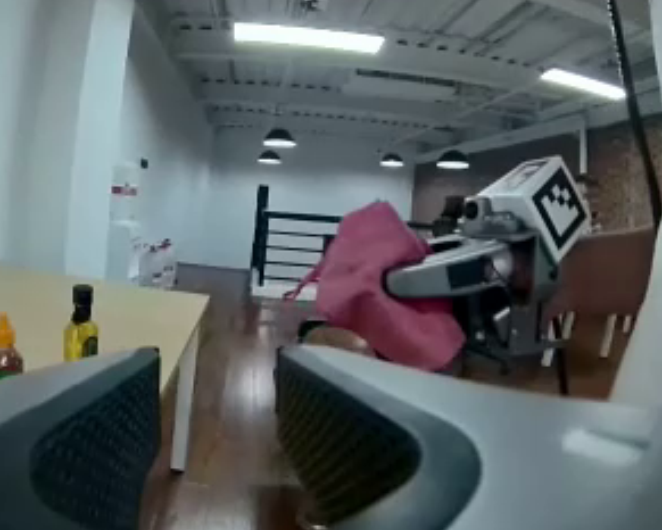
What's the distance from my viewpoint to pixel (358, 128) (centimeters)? 485.8 cm
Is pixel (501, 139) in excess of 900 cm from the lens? no
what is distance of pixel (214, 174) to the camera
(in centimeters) 448.4 cm
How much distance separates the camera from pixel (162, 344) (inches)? 29.8 in
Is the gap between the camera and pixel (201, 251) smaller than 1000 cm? yes
